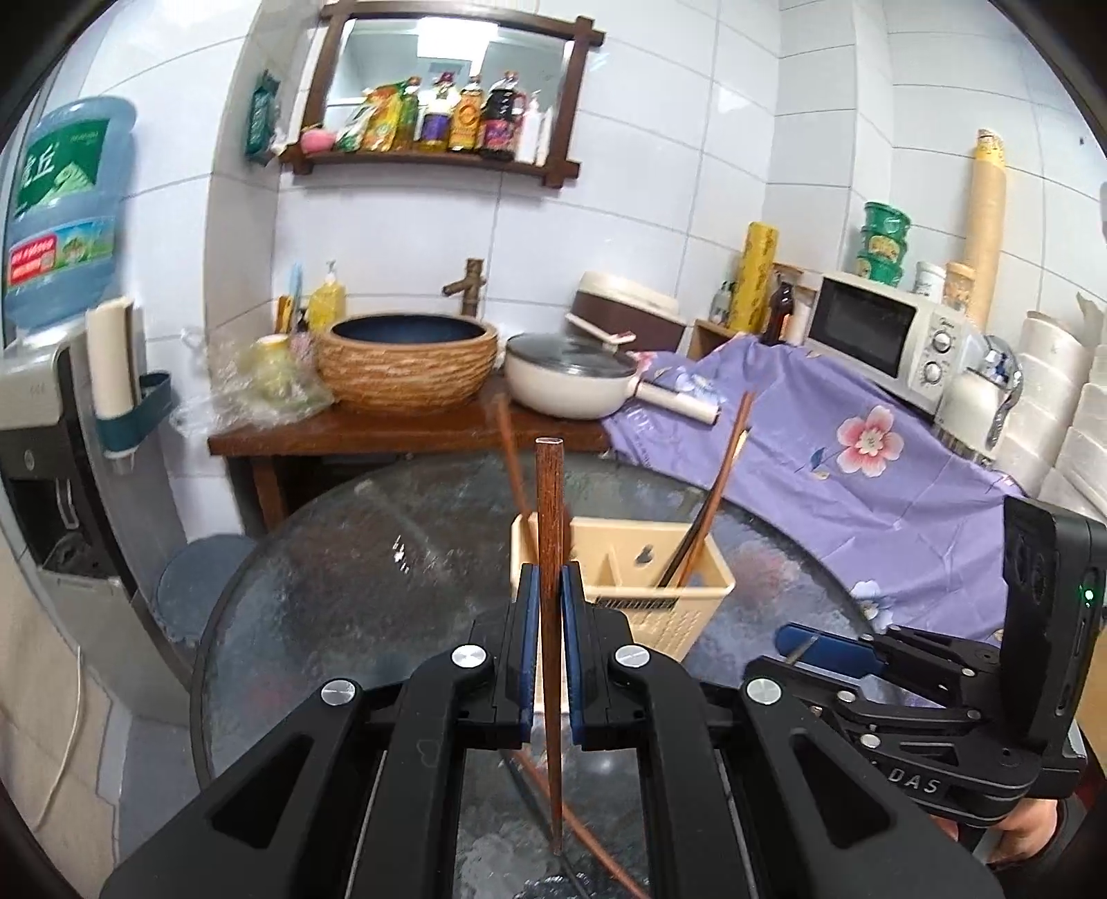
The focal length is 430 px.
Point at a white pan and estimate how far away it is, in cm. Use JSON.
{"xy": [559, 375], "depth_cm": 78.2}
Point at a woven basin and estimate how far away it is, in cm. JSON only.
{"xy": [382, 363], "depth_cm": 67.6}
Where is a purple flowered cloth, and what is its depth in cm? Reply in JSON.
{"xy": [843, 469], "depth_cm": 75.2}
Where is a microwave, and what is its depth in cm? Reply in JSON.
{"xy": [897, 338], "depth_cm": 71.0}
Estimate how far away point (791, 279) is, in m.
1.032
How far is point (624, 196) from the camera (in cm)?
103.6
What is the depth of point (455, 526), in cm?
52.3
